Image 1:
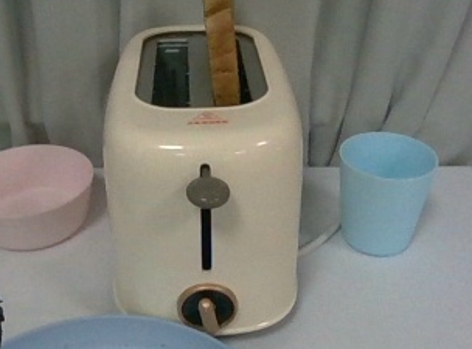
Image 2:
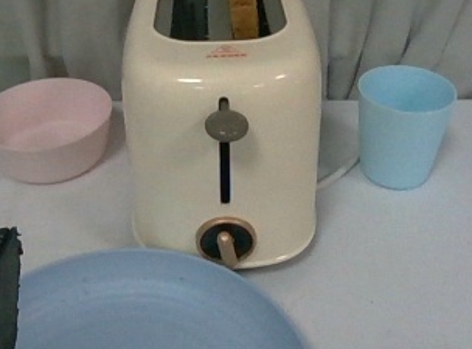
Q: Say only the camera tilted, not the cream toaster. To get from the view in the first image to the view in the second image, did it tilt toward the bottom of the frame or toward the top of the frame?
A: Toward the bottom of the frame.
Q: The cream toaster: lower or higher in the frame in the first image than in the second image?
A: Lower.
